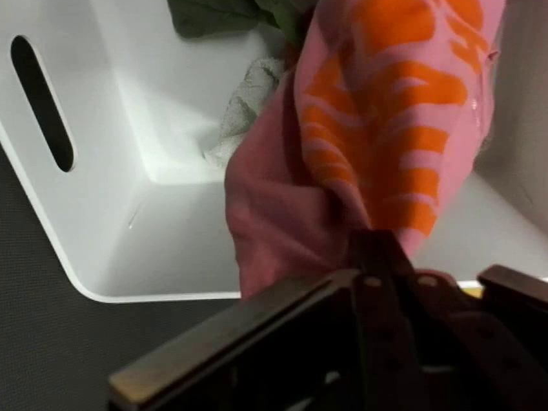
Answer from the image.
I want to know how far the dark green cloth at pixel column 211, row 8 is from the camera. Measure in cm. Roughly 37.3 centimeters
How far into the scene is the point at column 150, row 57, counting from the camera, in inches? Roughly 16.8 inches
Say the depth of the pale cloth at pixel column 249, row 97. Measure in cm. Roughly 40.9 centimeters
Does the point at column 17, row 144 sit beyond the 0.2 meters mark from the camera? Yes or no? Yes
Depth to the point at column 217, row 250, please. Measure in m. Roughly 0.416 meters
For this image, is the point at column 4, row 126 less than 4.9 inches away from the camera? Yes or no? No
